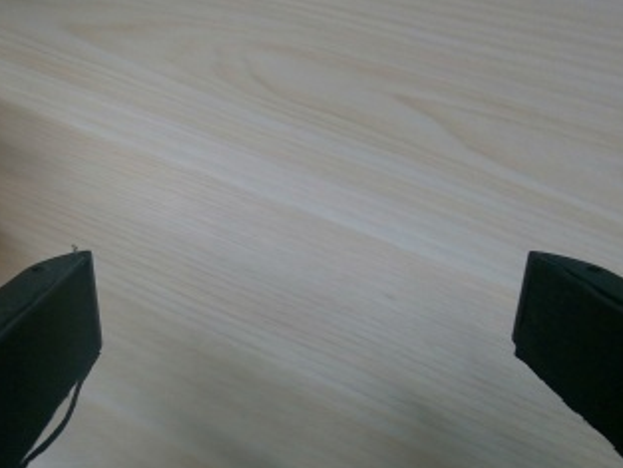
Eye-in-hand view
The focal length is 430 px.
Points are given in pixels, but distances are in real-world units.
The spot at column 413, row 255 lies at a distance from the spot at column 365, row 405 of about 4.9 cm.
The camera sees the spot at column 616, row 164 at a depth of 16.9 cm.
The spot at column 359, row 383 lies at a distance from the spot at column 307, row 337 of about 1.8 cm.
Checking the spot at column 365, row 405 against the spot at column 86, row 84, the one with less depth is the spot at column 365, row 405.
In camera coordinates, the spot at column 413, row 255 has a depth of 14.0 cm.
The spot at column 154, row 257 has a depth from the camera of 13.1 cm.
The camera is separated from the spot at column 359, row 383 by 11.7 cm.
